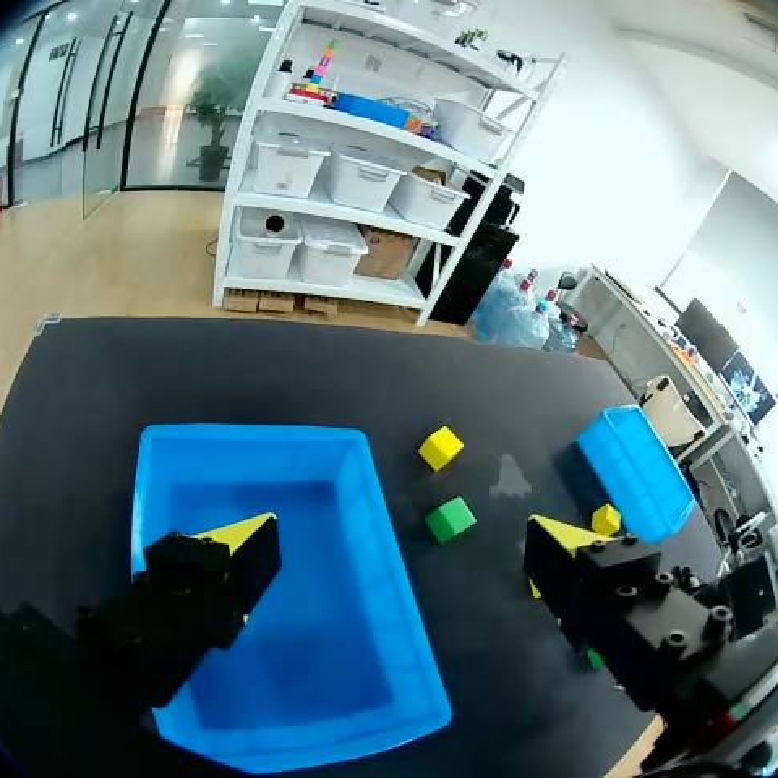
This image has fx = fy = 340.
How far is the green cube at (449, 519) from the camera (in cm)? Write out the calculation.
Real span ≈ 3.9 cm
Edges: (431, 531), (467, 508)
Span in the image = √((467 - 431)² + (531 - 508)²) = 43 px
Distance = focal length · real span / span in the image = 340 · 3.9 / 43 = 30.8 cm
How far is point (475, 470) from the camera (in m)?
0.379
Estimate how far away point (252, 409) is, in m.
0.317
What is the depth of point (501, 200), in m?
1.512
